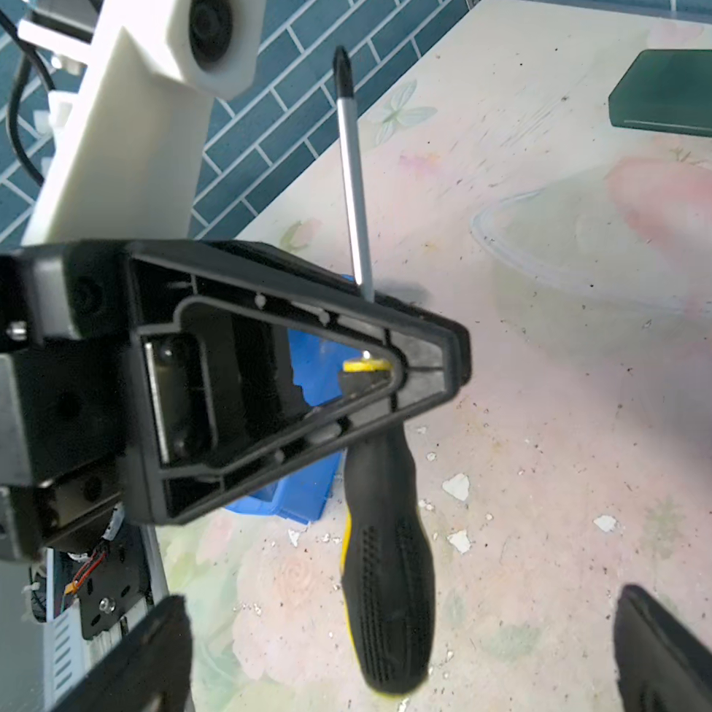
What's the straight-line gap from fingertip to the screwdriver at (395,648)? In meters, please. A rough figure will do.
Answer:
0.05 meters
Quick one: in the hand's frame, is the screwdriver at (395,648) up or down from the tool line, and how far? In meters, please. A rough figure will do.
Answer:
0.05 meters down
